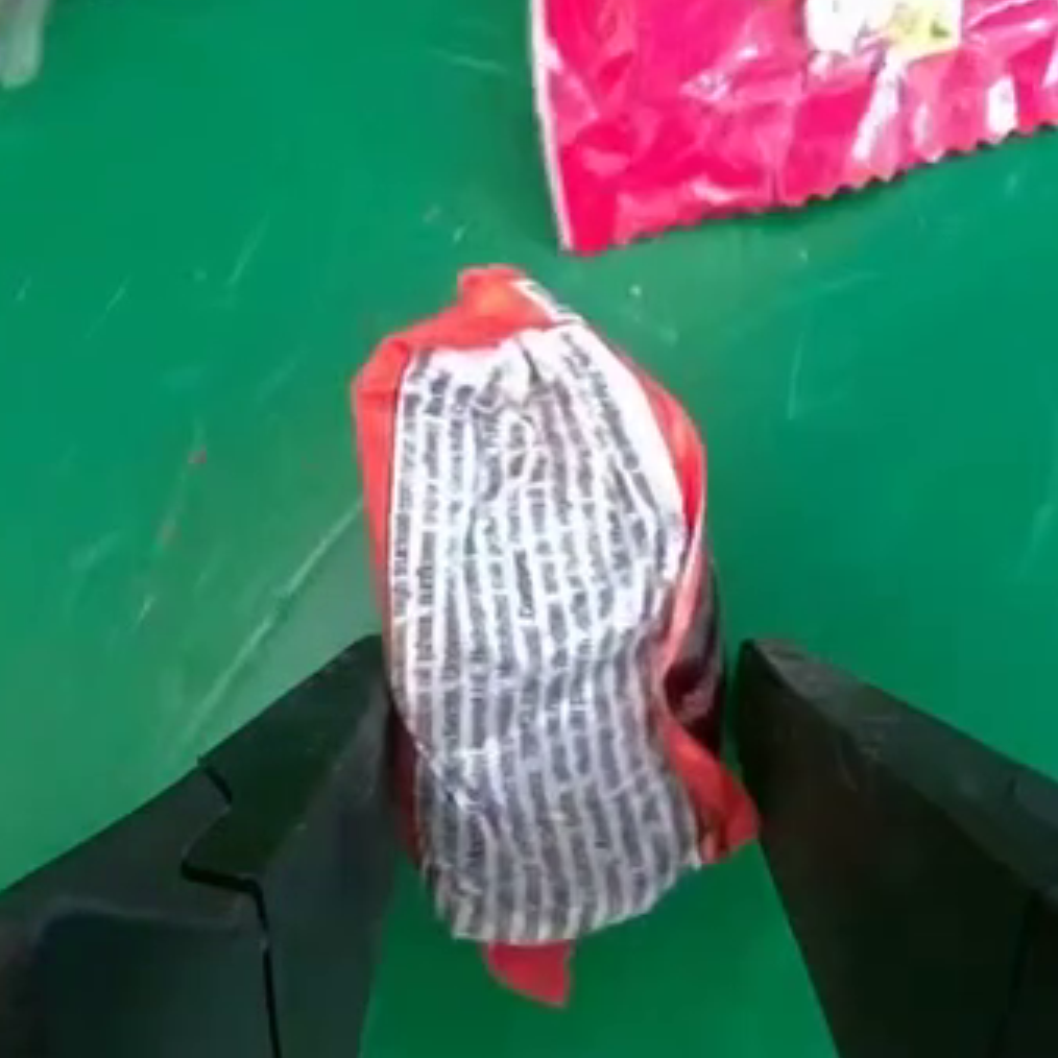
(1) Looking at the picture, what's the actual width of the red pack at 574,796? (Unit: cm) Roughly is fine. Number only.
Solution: 3
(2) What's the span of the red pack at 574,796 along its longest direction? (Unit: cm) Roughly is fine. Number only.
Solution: 7
